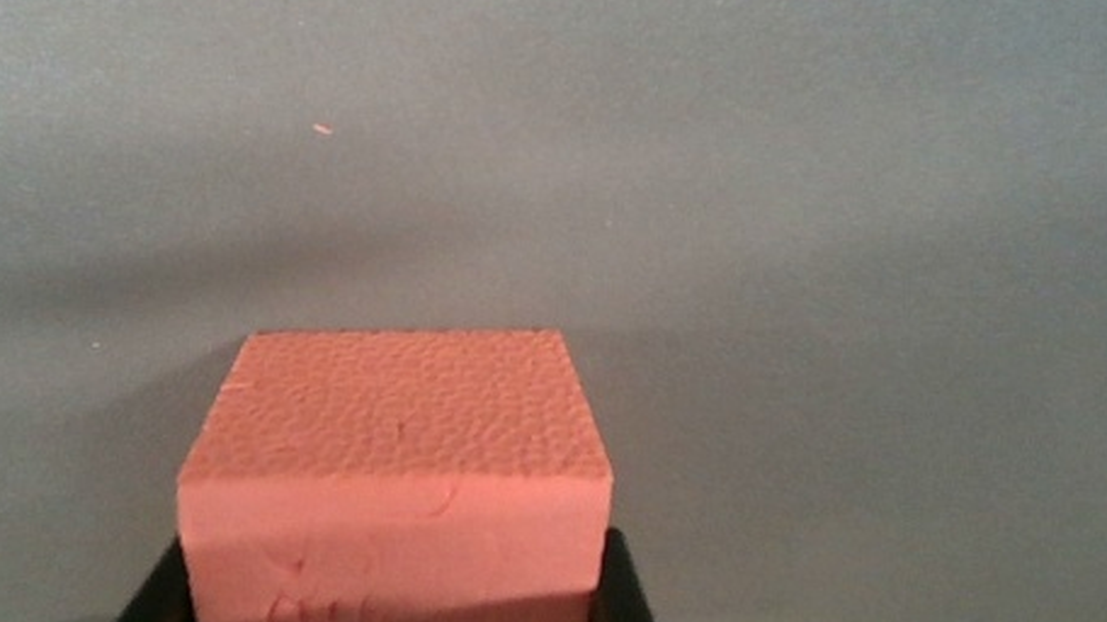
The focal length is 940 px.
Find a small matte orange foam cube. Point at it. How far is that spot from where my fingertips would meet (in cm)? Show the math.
Where the fingertips would meet: pixel (402, 607), depth ~ 16.4 cm
Small matte orange foam cube: pixel (396, 494), depth ~ 12.8 cm
Forward = object depth - fingertip depth = 12.8 - 16.4 = -3.6 cm
Right of the fingertips ~ 0.2 cm
Down from the fingertips ~ -2.9 cm
Straight-line distance = sqrt(forward**2 + right**2 + down**2) = sqrt((-3.6)**2 + 0.2**2 + (-2.9)**2) = 4.6 cm
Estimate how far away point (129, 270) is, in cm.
17.6
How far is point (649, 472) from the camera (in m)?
0.190
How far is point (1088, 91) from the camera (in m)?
0.175
